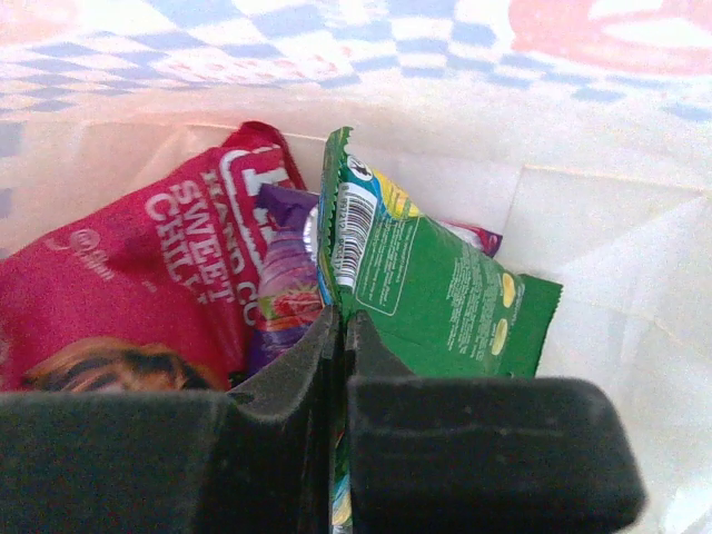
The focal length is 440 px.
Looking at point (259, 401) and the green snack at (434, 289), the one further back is the green snack at (434, 289).
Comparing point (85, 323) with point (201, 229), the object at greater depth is point (201, 229).
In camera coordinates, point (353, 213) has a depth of 15.4 centimeters.
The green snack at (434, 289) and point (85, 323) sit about 12.7 centimeters from each other.
